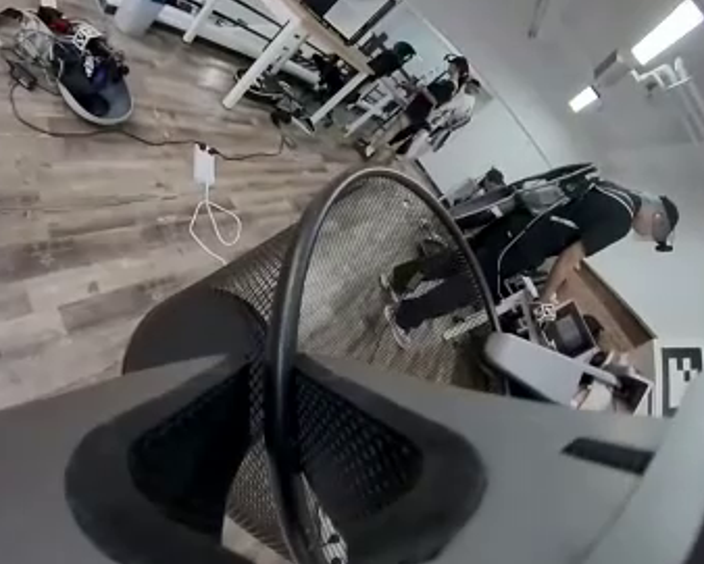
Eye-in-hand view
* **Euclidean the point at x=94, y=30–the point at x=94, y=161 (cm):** 56.2
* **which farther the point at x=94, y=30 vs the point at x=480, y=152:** point at x=480, y=152
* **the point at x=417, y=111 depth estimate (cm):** 317.4
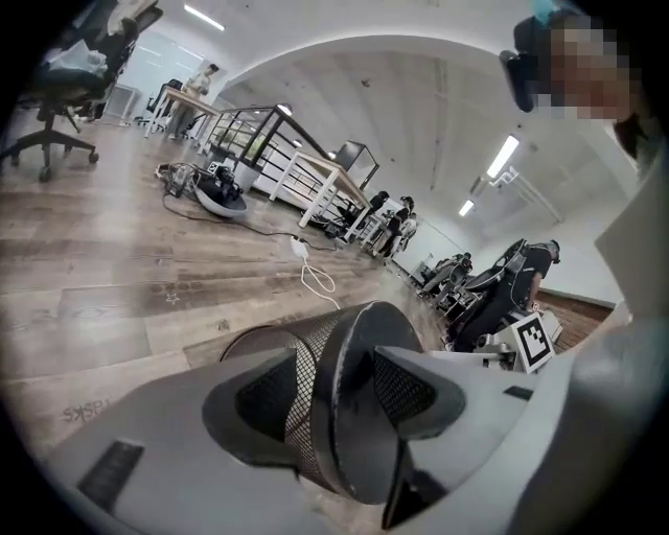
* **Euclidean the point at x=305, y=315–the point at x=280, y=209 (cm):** 161.9
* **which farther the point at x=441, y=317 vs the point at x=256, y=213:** point at x=441, y=317
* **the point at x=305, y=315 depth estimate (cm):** 59.2
